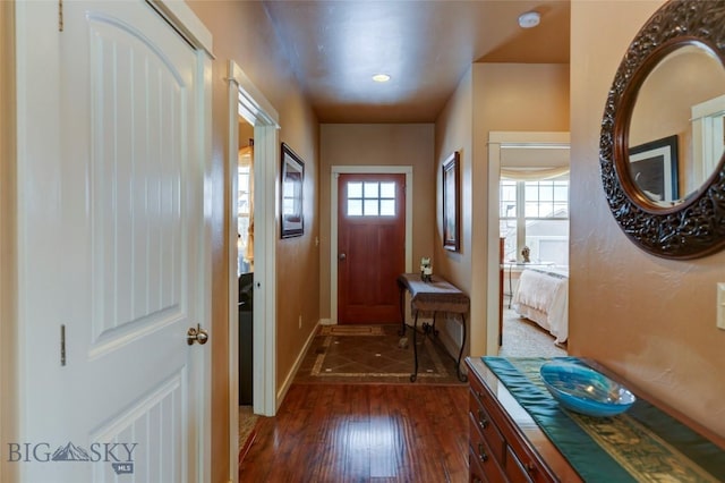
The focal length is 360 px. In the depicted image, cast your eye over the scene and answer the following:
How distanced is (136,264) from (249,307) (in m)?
1.71

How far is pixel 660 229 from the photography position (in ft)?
3.44

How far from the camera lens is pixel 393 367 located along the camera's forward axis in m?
3.45

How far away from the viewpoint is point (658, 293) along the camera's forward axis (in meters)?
1.09

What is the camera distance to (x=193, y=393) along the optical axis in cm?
141

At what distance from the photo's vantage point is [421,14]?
2350 mm

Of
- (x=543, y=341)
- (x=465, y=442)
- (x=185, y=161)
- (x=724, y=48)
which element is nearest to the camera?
(x=724, y=48)

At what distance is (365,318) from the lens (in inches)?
197

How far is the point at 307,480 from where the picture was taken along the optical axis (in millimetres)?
1925

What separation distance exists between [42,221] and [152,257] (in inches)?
15.6

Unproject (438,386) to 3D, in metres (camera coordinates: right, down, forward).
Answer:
(0.65, 1.22, 3.08)

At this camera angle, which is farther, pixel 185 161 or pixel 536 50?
pixel 536 50

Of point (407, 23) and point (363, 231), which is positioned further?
point (363, 231)

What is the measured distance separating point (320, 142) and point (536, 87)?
9.06 ft

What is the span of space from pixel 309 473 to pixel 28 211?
1859 mm

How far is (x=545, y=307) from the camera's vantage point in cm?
451

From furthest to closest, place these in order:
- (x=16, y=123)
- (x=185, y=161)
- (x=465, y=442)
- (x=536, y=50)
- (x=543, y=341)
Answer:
(x=543, y=341) → (x=536, y=50) → (x=465, y=442) → (x=185, y=161) → (x=16, y=123)

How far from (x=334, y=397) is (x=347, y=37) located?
8.92 feet

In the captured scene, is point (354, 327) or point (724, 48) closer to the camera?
point (724, 48)

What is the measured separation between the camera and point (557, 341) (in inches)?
163

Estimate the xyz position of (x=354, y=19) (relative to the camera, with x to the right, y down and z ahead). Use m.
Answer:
(-0.06, -1.47, 2.42)

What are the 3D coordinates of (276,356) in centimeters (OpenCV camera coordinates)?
(-62, 83, 263)

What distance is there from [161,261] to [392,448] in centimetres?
177
